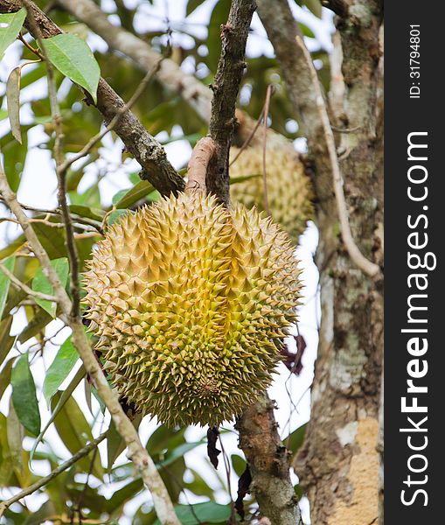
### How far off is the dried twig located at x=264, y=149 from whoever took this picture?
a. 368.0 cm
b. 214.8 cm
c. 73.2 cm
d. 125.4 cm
d

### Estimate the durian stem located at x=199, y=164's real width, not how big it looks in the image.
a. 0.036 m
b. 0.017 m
b

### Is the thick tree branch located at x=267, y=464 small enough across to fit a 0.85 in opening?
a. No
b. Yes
a

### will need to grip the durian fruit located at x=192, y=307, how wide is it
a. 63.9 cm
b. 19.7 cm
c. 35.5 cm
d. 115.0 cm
b

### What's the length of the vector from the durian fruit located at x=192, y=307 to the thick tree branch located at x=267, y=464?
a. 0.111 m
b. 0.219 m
b

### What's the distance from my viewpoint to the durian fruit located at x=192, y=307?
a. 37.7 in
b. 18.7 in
a

